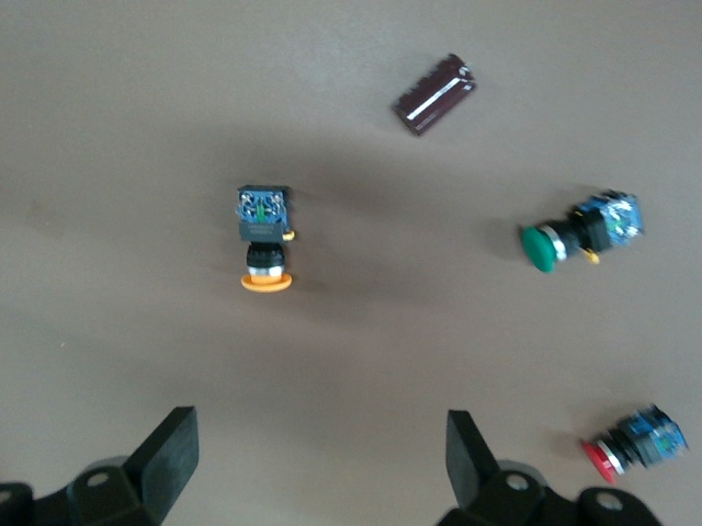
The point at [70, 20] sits 29 centimeters from the camera.
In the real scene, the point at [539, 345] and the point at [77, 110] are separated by 42 centimeters, point to point.
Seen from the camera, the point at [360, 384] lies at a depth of 39 centimeters.
